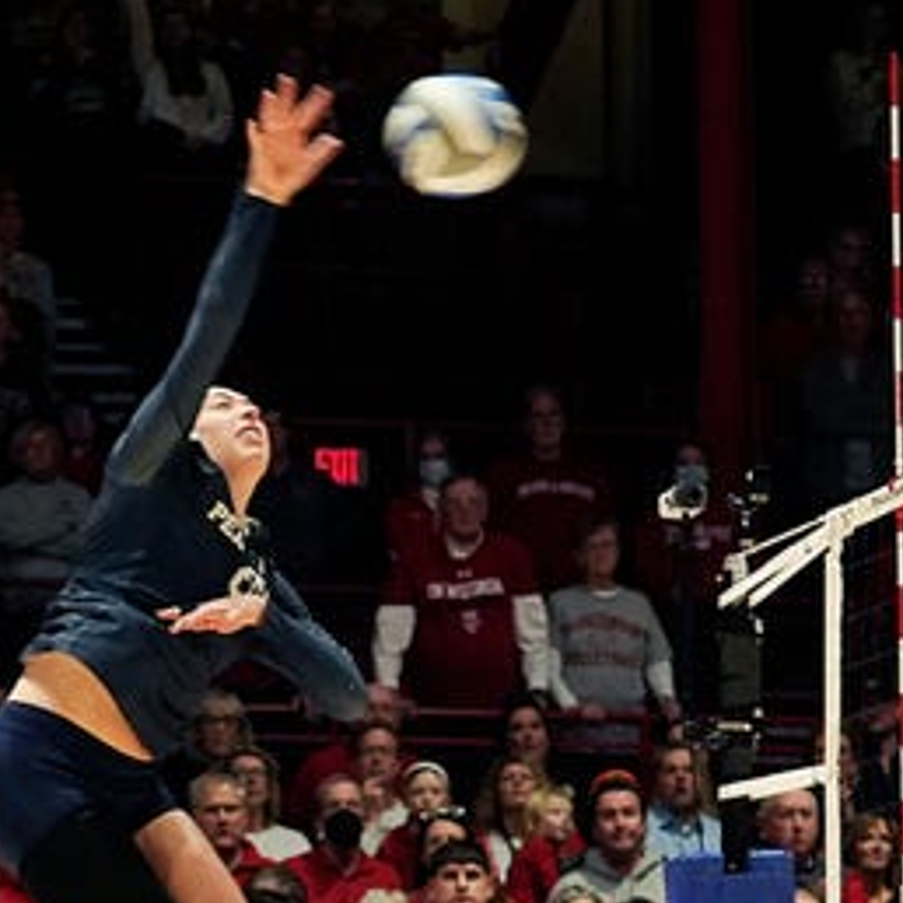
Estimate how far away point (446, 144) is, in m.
8.719
